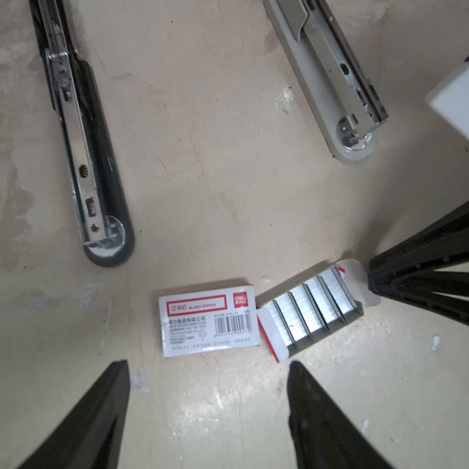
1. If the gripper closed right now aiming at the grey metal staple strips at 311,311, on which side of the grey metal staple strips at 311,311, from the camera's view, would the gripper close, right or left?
left
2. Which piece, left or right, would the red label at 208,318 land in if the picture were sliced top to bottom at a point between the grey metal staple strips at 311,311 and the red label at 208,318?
left
